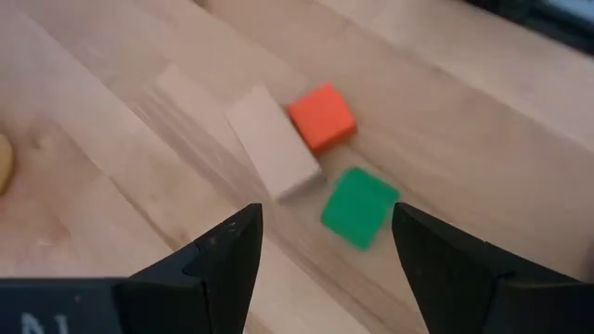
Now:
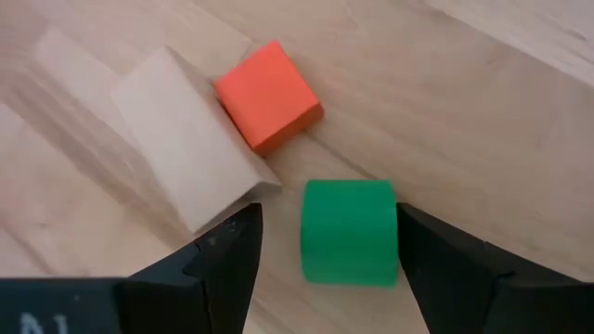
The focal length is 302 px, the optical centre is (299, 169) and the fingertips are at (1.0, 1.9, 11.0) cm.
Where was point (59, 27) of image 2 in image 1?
[176, 65]
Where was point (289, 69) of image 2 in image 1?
[337, 101]
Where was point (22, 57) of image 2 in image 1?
[148, 82]
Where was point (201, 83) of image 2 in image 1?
[282, 108]
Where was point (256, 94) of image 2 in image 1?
[316, 116]
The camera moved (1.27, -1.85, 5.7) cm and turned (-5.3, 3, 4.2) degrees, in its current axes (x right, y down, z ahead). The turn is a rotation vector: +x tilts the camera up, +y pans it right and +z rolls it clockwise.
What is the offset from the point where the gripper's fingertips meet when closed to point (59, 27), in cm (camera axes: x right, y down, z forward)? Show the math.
Same point in image 1: (176, 65)
Lens distortion: small
With the camera's turn undone = (176, 65) rotated by (5.3, -3, -4.2) degrees = (143, 40)
Disparity in x = 143 - 59 = 84 px
Pixels from centre = 143 - 299 = -156 px
Depth = (focal length * move right - pixels from centre * move ahead) / disparity = (302 * 1.27 - (-156) * 5.7) / 84 = (383.54 - (-889.2)) / 84 = 1272.74 / 84 = 15.2 cm
Right of the camera ≈ -12.3 cm
Down from the camera ≈ -7.2 cm
From the fingertips = (right, down, depth) - fingertips = (-12.3, -7.2, 15.2) - (1.0, 1.9, 11.0) = (-13.3, -9.1, 4.2) cm
If I closed now, would that point be between the fingertips? no
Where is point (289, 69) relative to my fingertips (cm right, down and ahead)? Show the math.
Same point in image 1: (337, 101)
Lens distortion: small
With the camera's turn undone = (337, 101) rotated by (5.3, -3, -4.2) degrees = (316, 69)
Disparity in x = 316 - 289 = 27 px
Pixels from centre = 316 - 299 = 17 px
Depth = (focal length * move right - pixels from centre * move ahead) / disparity = (302 * 1.27 - 17 * 5.7) / 27 = (383.54 - 96.9) / 27 = 286.64 / 27 = 10.6 cm
Right of the camera = (x - centre x) * depth / focal length = (289 - 299) * 10.6 / 302 = -0.4 cm
Down from the camera = (y - centre y) * depth / focal length = (69 - 169) * 10.6 / 302 = -3.5 cm
From the fingertips = (right, down, depth) - fingertips = (-0.4, -3.5, 10.6) - (1.0, 1.9, 11.0) = (-1.4, -5.4, -0.4) cm
If I closed now, would that point be between the fingertips? no
